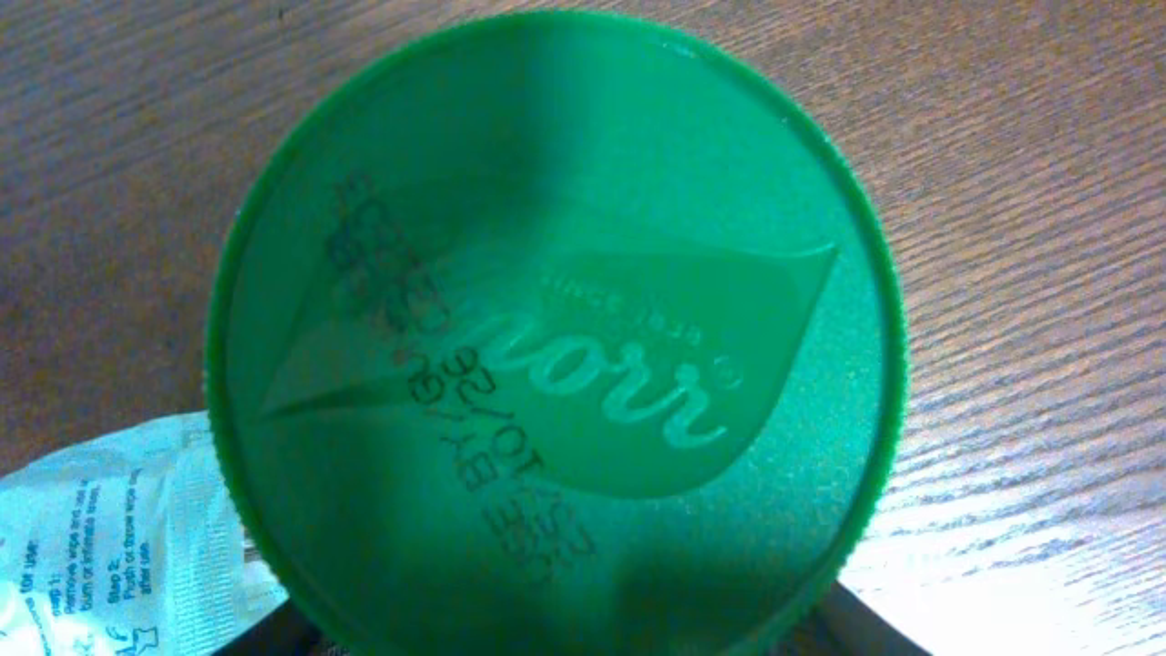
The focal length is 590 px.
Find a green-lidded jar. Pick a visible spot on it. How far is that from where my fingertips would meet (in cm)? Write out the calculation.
Where the fingertips would meet: pixel (576, 543), depth ≈ 9.5 cm
Green-lidded jar: pixel (556, 347), depth ≈ 6.3 cm
Ahead = object depth − fingertip depth = 6.3 − 9.5 = -3.2 cm
Right of the fingertips ≈ -0.2 cm
Down from the fingertips ≈ -3.3 cm
Straight-line distance = √(ahead² + right² + down²) = √((-3.2)² + (-0.2)² + (-3.3)²) = 4.6 cm
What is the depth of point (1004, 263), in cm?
13.7
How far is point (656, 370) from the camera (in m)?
0.063
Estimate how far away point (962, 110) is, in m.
0.140
